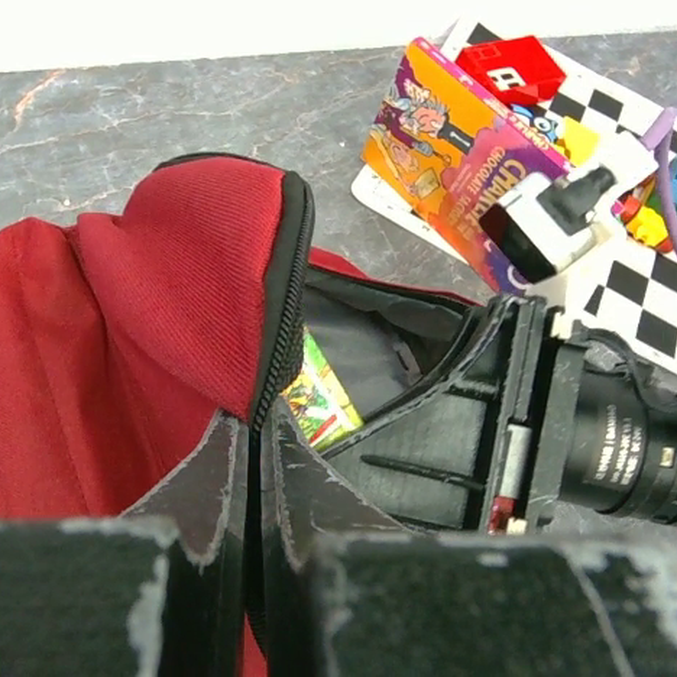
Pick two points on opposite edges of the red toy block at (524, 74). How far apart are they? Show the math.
Real size ≈ 8.9 cm
Opposite edges: (486, 43), (552, 96)
Size in the image = √((552 − 486)² + (96 − 43)²) = 85 px
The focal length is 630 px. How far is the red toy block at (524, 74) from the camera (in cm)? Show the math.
Depth = focal length × real size ÷ size in the image = 630 × 8.9 ÷ 85 = 66.0 cm
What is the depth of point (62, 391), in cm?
28.5
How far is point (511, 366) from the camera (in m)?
0.241
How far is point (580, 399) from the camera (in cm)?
24.7
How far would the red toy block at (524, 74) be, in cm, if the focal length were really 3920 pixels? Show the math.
Depth = focal length × real size ÷ size in the image = 3920 × 8.9 ÷ 85 = 410.4 cm
